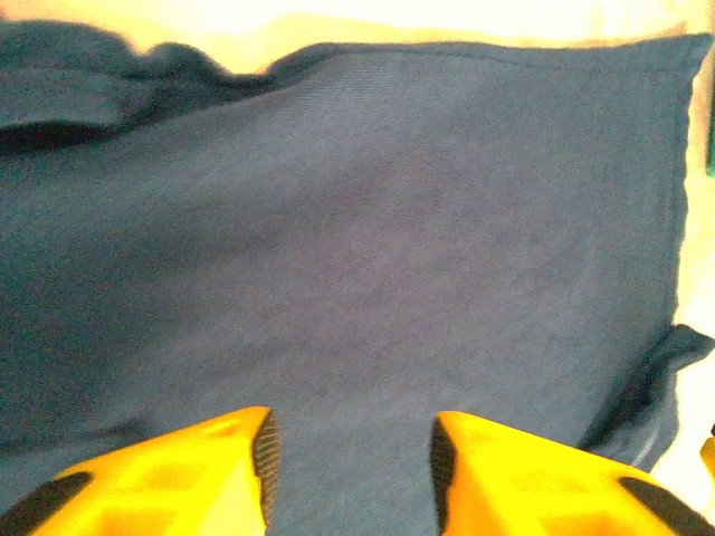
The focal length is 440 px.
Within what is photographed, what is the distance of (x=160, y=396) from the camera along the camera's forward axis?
111 millimetres

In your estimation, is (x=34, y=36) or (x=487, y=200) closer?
(x=34, y=36)

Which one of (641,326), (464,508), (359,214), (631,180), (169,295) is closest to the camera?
(464,508)

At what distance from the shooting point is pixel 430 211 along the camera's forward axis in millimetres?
165

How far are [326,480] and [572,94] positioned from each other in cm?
21.1

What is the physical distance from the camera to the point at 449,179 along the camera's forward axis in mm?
169

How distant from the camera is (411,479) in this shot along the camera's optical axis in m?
0.179

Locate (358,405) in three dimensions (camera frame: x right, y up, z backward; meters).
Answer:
(0.003, -0.047, -0.155)

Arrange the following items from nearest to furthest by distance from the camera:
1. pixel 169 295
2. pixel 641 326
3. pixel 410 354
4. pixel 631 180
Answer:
pixel 169 295 < pixel 410 354 < pixel 631 180 < pixel 641 326

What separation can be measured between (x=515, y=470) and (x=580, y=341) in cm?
22.1

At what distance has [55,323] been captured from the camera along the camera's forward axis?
0.095 meters

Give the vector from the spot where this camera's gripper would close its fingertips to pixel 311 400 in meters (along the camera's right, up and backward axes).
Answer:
(-0.013, -0.007, -0.048)

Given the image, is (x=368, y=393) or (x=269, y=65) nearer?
(x=269, y=65)

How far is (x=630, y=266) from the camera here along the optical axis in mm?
297

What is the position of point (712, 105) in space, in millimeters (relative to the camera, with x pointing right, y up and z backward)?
(299, 138, -360)

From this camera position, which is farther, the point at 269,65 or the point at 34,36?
the point at 269,65

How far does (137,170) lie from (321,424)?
0.312 feet

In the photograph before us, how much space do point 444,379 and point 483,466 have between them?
0.388 feet

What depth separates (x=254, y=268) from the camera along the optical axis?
12.3cm

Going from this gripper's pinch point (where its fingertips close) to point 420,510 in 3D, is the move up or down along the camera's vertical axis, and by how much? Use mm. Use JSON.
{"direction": "down", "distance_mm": 67}

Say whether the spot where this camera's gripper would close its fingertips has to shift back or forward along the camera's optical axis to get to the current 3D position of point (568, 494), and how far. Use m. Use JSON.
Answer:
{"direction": "back", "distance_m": 0.033}

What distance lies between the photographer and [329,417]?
0.482 feet

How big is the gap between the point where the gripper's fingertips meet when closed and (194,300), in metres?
0.053

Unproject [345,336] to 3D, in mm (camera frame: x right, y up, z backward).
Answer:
(-1, -22, -147)

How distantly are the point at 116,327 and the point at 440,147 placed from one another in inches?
4.82

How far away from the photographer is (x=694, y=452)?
478mm

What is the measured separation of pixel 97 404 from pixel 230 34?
96 millimetres
